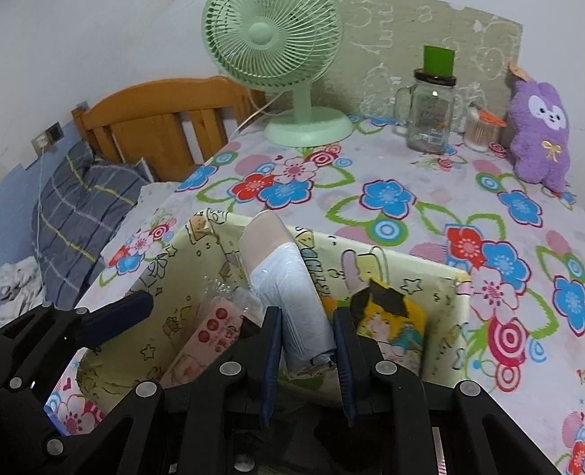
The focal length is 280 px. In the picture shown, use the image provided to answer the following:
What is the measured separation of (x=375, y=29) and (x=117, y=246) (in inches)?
26.30

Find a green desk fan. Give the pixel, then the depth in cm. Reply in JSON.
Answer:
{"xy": [278, 51], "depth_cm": 32.1}

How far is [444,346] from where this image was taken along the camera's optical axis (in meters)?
0.121

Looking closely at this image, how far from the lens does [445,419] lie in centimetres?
5.9

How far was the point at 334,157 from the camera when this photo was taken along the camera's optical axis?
1.411 ft

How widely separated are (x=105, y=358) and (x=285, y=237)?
138 millimetres

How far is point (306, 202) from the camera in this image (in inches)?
14.03

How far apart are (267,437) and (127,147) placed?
3.545ft

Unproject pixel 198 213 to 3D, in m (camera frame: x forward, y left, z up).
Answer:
(0.202, 0.071, 0.018)

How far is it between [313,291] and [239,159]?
1.279 feet

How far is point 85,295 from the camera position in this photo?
28.3 cm

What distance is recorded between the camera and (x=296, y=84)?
0.382 meters

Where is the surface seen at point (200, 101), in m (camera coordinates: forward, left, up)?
(0.644, 0.247, 0.362)

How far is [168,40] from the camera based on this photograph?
21.88 inches

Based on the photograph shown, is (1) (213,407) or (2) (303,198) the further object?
(2) (303,198)

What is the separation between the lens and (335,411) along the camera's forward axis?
14.7cm

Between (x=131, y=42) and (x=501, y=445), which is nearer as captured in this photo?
(x=501, y=445)

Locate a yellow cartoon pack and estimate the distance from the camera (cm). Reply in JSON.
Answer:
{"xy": [394, 320], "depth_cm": 14.0}

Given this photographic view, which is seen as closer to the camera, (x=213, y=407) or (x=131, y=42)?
(x=213, y=407)

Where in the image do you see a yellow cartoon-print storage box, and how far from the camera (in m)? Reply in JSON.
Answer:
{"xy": [403, 262], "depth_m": 0.151}

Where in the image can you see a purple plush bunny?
(542, 132)
